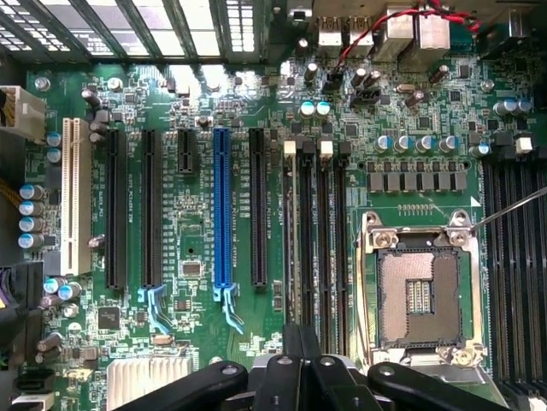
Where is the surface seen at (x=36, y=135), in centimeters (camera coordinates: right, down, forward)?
(-13.5, -4.2, 18.9)

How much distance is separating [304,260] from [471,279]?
0.103m

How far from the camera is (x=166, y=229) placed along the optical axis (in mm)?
198

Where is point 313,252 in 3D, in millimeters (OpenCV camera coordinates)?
(24, 25, 199)

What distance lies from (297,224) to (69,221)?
126 millimetres

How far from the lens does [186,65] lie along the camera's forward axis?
203 mm

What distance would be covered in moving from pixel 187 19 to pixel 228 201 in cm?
9.5

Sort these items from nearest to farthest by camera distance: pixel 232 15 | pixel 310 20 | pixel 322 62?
pixel 232 15 → pixel 310 20 → pixel 322 62

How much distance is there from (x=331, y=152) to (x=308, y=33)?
76 millimetres

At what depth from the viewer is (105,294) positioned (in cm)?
19.4

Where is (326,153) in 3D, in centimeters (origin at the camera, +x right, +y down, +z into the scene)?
(3.0, -3.1, 18.5)

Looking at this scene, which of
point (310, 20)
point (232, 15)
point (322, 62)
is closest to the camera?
point (232, 15)

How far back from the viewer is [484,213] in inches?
8.17

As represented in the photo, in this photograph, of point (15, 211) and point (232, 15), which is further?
point (15, 211)

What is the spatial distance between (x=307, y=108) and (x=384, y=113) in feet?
0.164

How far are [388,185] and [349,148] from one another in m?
0.035

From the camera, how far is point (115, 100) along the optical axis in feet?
0.656

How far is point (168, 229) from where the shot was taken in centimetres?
19.8

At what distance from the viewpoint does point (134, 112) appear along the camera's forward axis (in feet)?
0.657

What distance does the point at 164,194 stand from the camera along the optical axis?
0.199m

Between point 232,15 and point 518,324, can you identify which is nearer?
point 232,15

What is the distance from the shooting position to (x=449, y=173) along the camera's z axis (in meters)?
0.204
